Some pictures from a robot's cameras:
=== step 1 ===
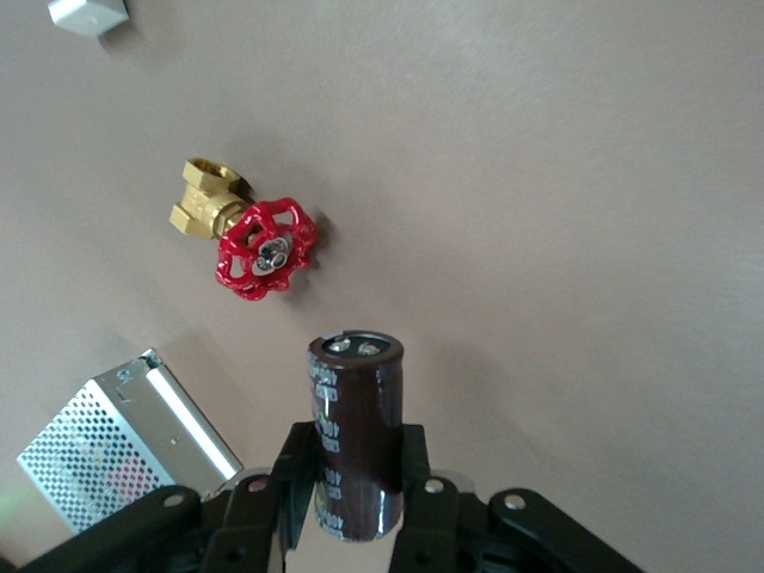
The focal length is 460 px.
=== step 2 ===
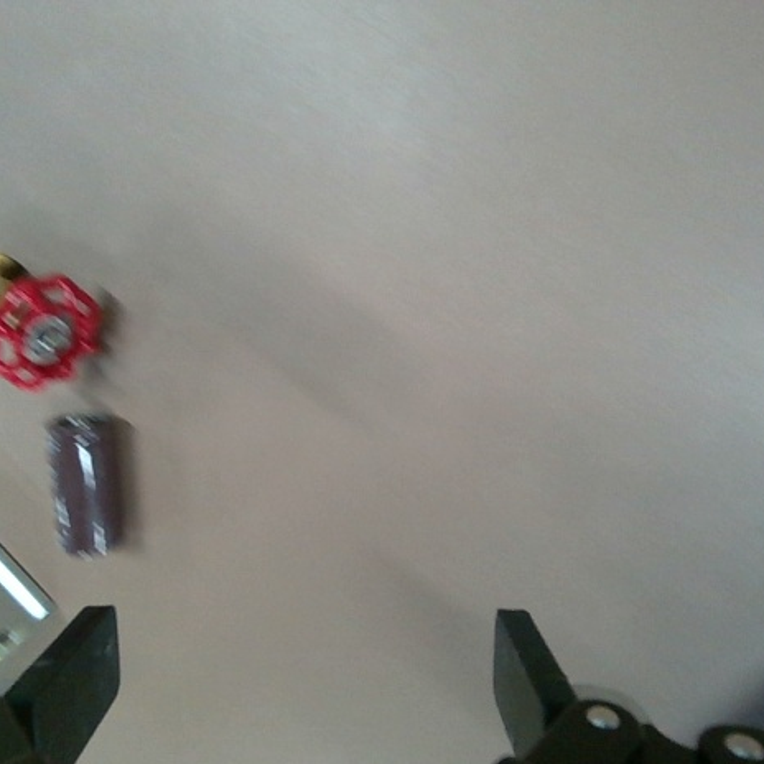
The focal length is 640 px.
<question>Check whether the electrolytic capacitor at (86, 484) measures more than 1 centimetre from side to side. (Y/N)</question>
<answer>Y</answer>
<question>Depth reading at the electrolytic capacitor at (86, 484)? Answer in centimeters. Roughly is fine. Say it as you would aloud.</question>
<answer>twenty-nine centimetres</answer>
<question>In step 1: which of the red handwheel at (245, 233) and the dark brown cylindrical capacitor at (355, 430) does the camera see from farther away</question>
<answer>the red handwheel</answer>
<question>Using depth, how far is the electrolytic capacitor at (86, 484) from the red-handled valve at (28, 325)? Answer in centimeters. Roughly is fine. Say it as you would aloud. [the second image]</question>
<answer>eight centimetres</answer>
